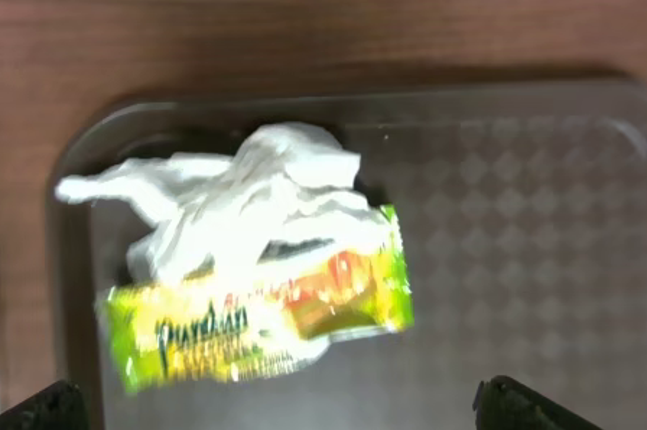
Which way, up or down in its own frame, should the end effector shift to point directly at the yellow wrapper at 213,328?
down
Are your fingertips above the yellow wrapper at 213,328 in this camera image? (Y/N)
N
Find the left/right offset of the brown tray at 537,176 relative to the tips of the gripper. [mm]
121 right
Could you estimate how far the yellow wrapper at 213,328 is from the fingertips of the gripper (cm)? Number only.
10.4
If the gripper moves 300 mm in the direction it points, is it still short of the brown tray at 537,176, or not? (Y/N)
N
